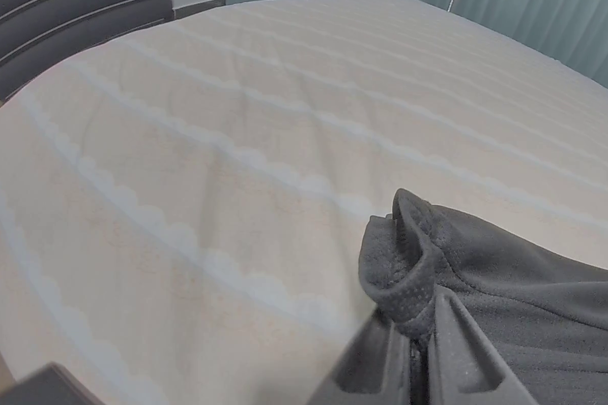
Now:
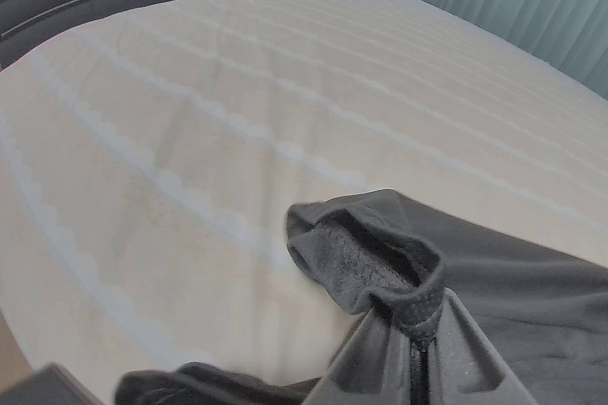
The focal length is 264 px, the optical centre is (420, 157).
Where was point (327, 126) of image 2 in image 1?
[386, 167]
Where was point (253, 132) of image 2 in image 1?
[307, 186]
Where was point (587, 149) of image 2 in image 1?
out of view
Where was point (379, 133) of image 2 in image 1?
[441, 170]
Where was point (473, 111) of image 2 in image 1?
[516, 128]
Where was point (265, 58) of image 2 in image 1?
[295, 85]
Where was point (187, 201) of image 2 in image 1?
[252, 291]
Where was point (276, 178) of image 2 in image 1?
[349, 244]
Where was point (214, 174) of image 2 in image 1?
[276, 249]
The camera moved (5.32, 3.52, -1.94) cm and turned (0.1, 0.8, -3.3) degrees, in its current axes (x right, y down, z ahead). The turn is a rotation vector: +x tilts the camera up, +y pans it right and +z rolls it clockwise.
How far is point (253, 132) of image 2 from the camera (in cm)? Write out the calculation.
In image 1: (307, 186)
Lens distortion: too large to triangulate
Depth by eye ≈ 18.9 cm
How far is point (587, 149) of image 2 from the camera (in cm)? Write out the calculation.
In image 1: out of view, so can't triangulate
Depth by eye ≈ 45.9 cm
